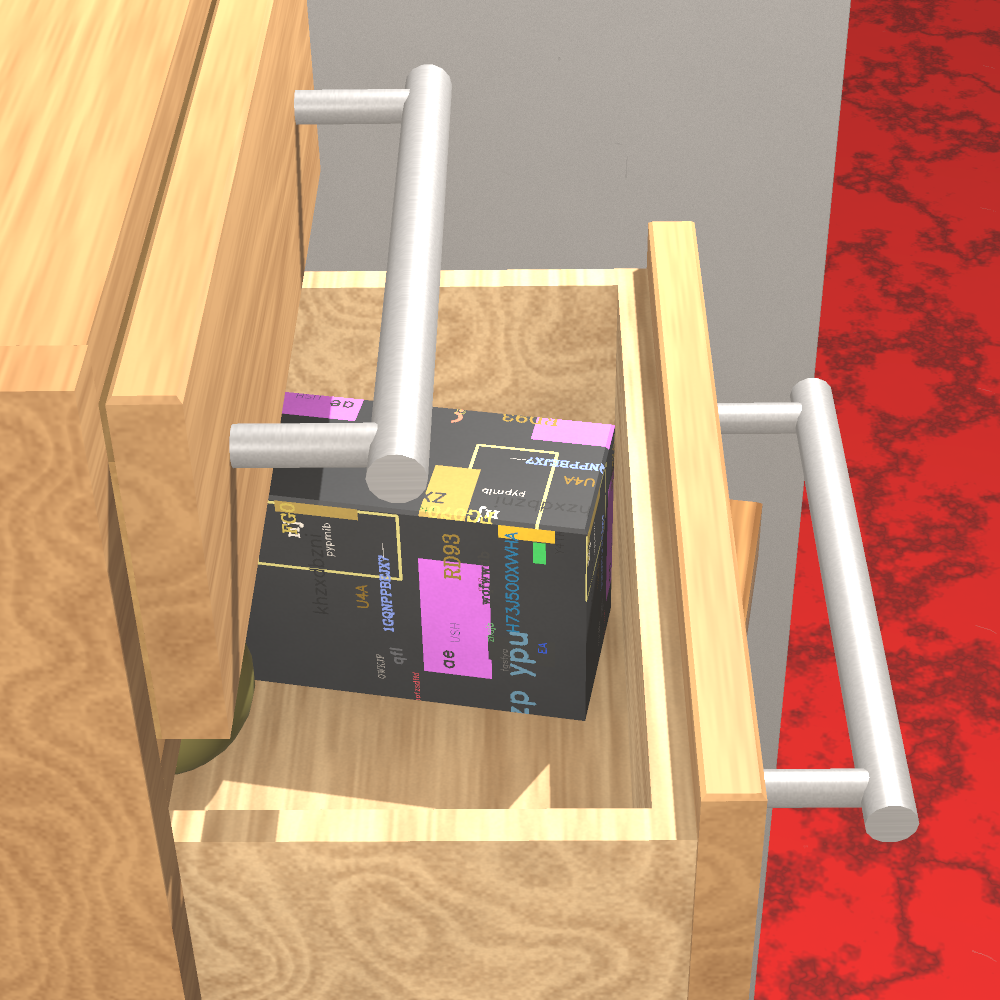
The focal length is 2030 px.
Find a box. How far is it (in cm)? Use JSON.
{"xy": [443, 567], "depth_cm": 46.2}
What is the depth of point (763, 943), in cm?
145.7
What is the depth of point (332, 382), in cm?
54.6
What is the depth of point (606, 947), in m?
0.396
